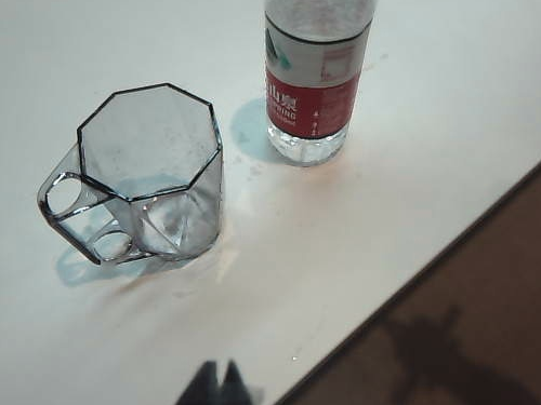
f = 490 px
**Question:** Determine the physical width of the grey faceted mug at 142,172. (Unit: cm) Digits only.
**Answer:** 9.6

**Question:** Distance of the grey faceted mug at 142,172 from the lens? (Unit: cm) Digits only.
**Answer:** 35.7

